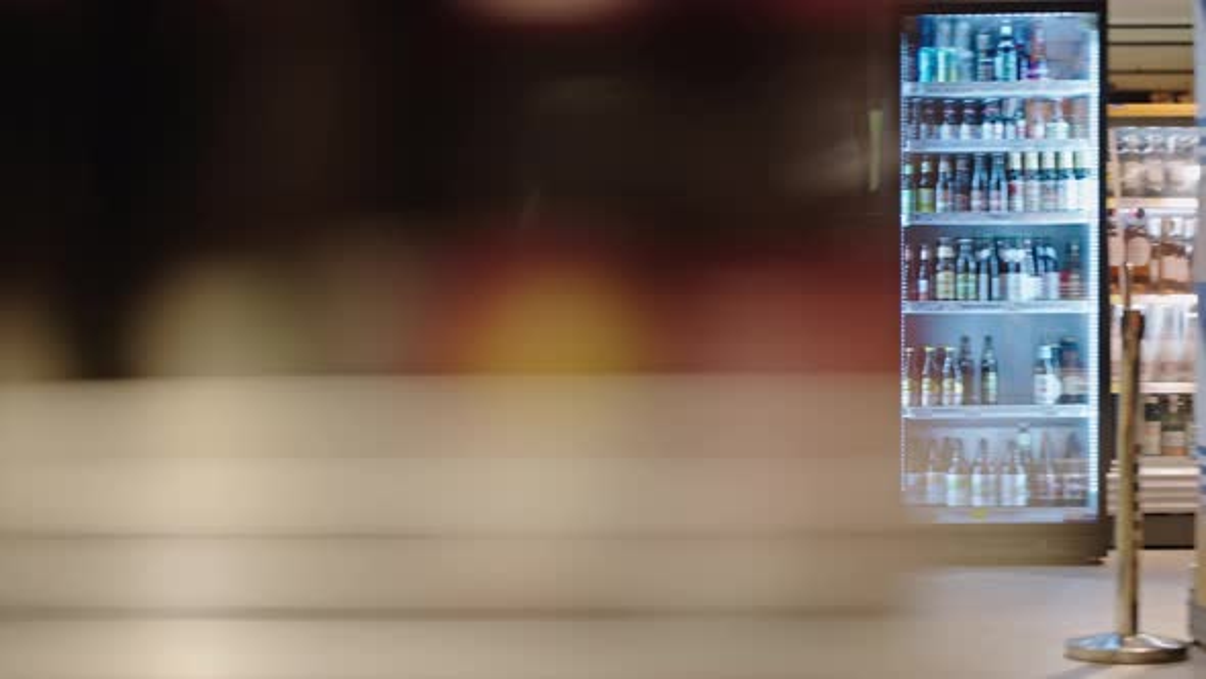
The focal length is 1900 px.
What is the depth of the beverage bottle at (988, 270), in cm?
894.5
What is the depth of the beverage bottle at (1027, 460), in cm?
905.5
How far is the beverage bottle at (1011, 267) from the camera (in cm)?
891.4
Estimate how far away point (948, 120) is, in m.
8.898
